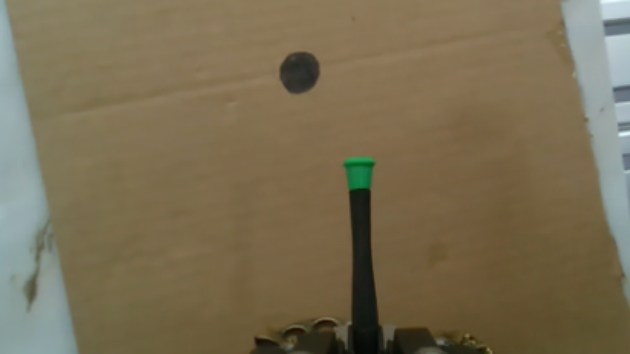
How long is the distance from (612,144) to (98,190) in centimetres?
28.5

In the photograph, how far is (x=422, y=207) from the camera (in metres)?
0.37

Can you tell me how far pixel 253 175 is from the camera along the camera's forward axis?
0.36 meters

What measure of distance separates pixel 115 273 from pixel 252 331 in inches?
2.91

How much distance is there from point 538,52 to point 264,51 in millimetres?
155

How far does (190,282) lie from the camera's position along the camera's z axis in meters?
0.36

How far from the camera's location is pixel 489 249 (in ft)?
1.24

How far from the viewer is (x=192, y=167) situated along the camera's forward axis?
36.1 centimetres

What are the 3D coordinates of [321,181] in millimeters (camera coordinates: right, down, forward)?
(3, 2, 368)

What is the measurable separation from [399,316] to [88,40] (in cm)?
21.4

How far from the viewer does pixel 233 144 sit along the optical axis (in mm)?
363

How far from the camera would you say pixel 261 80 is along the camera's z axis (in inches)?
14.36

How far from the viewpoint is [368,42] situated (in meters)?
0.37

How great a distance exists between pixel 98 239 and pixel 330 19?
6.42 inches

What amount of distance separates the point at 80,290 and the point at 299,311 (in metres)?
0.11

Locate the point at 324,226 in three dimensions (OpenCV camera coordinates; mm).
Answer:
(5, 26, 368)

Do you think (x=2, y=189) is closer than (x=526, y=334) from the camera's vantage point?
Yes

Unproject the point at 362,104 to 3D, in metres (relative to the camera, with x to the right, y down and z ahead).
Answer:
(0.025, -0.039, 0.370)

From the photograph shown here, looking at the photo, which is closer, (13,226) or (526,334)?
(13,226)

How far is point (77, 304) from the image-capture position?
0.36 metres
